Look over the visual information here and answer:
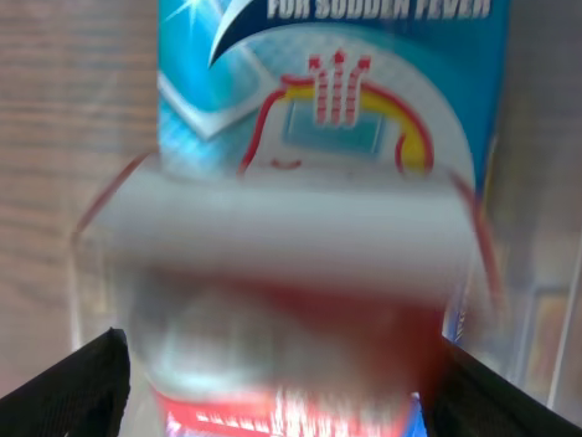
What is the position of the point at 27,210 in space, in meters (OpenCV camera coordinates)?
(-0.116, -0.004, 0.171)

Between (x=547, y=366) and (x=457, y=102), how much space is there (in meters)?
0.118

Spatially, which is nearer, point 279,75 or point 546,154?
point 279,75

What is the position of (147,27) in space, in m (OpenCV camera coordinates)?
(-0.056, -0.074, 0.152)

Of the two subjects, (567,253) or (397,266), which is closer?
(397,266)

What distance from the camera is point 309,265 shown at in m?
0.102

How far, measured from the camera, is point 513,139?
0.150 meters

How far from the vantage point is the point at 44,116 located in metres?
0.162

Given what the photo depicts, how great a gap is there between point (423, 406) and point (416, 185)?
5.8 cm

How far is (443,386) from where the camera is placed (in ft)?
0.266

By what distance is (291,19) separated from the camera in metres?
0.118

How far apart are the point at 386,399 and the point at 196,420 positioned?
5.6 centimetres

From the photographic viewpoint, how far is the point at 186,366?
0.107 meters

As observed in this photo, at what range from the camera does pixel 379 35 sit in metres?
0.117

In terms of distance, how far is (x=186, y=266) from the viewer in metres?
0.106

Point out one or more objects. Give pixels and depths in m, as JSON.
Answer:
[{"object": "pack", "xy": [331, 68], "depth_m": 0.120}, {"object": "box", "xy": [288, 292], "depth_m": 0.102}]

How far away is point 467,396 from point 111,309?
15.5 centimetres
